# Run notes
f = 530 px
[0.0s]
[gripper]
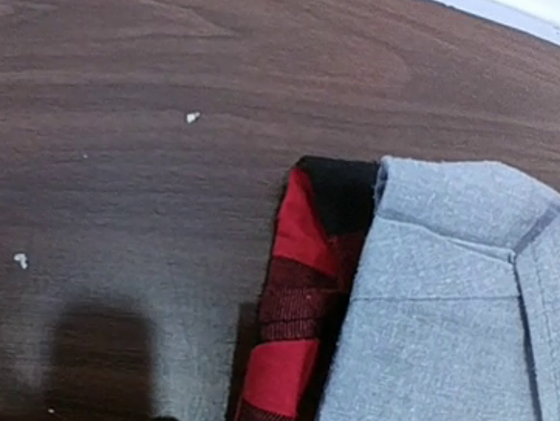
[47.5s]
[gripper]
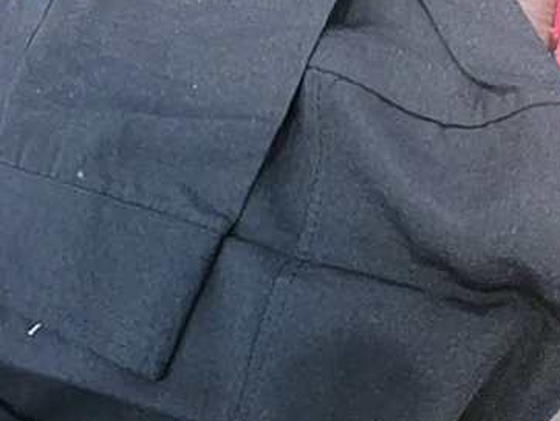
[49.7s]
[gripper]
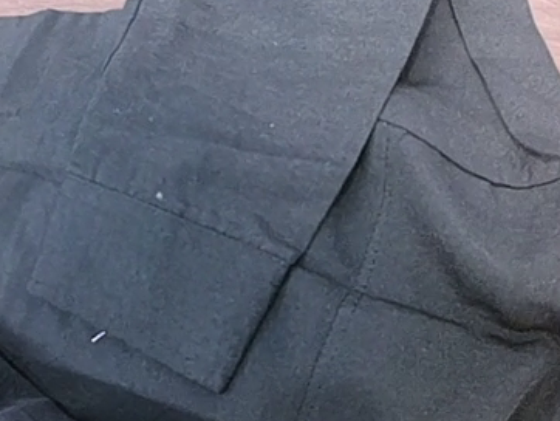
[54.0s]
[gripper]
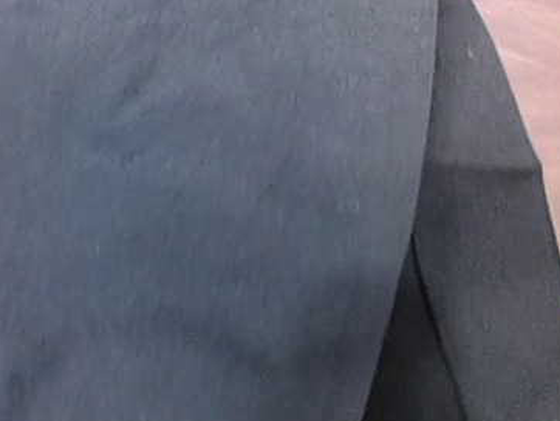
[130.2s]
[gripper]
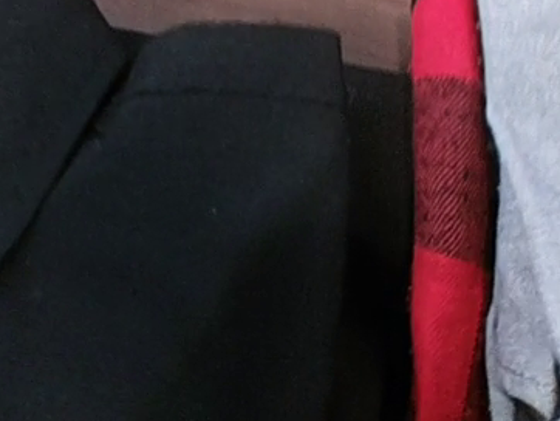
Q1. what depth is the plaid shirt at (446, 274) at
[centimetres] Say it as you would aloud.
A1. Ten centimetres.

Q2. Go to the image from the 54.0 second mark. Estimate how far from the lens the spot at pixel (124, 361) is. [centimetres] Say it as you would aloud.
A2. Thirteen centimetres.

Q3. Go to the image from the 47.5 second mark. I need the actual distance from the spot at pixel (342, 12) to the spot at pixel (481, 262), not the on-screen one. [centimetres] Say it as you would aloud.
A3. Eleven centimetres.

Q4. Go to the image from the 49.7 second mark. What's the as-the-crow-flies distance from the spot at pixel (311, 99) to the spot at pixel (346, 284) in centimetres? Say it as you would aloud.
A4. Seven centimetres.

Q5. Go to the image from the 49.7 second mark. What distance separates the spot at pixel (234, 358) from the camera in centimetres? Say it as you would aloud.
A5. Seventeen centimetres.

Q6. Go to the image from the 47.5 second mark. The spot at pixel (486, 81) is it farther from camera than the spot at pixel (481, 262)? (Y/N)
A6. Y.

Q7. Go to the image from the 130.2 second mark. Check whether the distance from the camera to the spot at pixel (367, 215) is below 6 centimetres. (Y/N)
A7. N.

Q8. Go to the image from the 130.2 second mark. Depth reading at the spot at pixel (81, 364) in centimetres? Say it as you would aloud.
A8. Eleven centimetres.

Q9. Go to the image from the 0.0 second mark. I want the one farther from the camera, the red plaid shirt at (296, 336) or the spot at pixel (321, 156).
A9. The spot at pixel (321, 156).

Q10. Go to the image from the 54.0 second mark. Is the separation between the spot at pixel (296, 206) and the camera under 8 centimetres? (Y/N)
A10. N.

